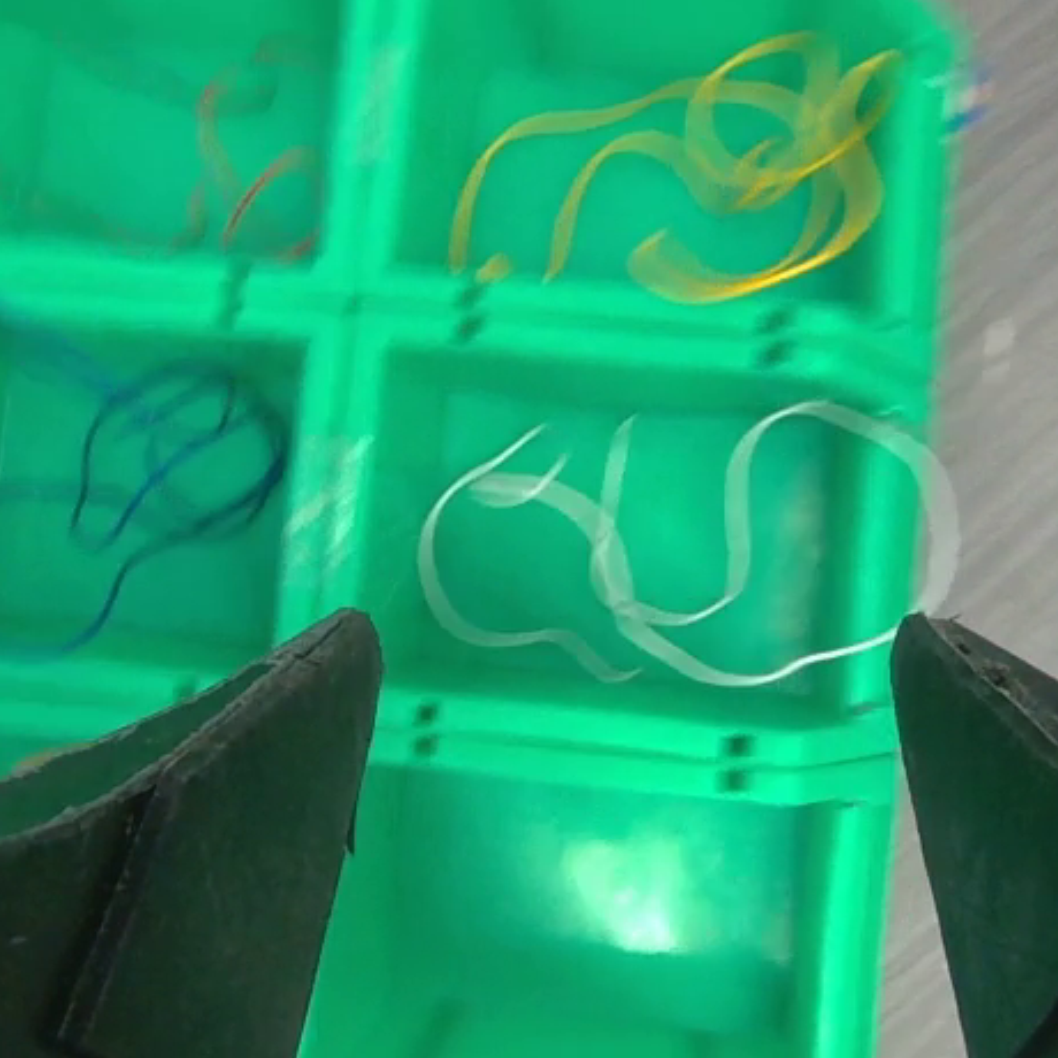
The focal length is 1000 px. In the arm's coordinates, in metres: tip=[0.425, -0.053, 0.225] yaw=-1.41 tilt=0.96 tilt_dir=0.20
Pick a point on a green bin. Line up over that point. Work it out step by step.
Green bin: pixel (615, 727)
Going straight down, the gripper lands at: (690, 611)
Offset right in the picture ≈ -0.019 m
Offset up in the picture ≈ -0.032 m
Picture right, in the arm's axes = (cos(yaw), sin(yaw)) = (cos(-1.41), sin(-1.41)) = (0.160, -0.987)
Picture up, in the arm's axes = (-sin(yaw), cos(yaw)) = (0.987, 0.160)
Move = offset right · picture right + offset up · picture up = -0.019 · (0.160, -0.987) + (-0.032) · (0.987, 0.160) = (-0.035, 0.014) m
New position = tip + move = (0.425, -0.053) + (-0.035, 0.014) = (0.390, -0.039) m
Length of the move = √((-0.035)² + 0.014²) = 0.038 m
Already lined up (within 0.02 m)? 0.038 ≥ 0.02, so no
